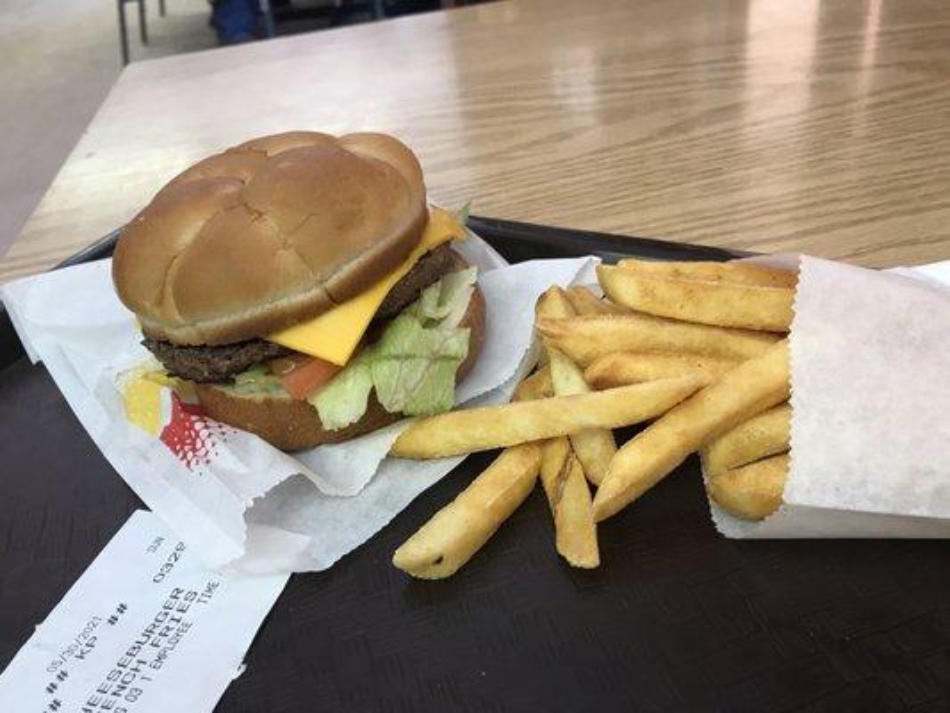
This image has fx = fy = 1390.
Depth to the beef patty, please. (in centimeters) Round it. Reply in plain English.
Close to 46 cm.
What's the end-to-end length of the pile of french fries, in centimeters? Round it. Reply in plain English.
That's around 15 cm.
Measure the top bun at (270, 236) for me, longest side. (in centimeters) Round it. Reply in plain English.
Roughly 11 cm.
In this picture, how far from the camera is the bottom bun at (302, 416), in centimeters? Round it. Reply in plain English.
Depth: 46 cm.
